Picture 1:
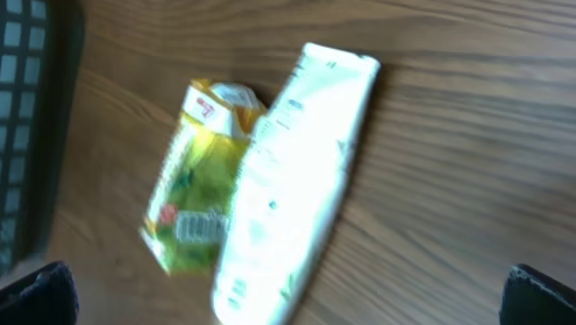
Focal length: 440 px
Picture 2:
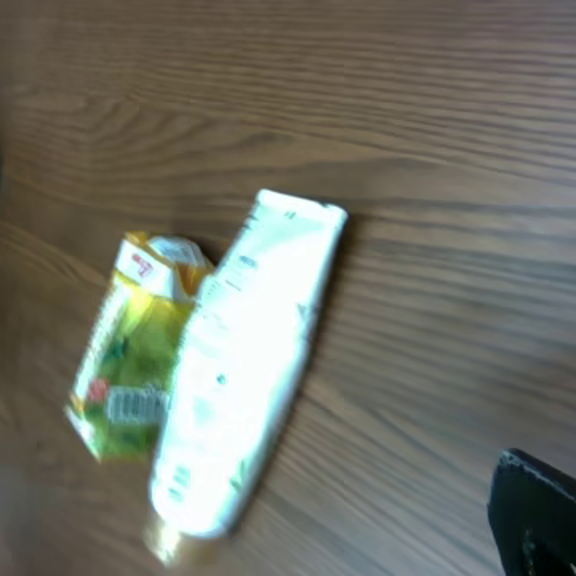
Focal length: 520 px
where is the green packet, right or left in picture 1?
Left.

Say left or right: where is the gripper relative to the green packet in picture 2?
Right.

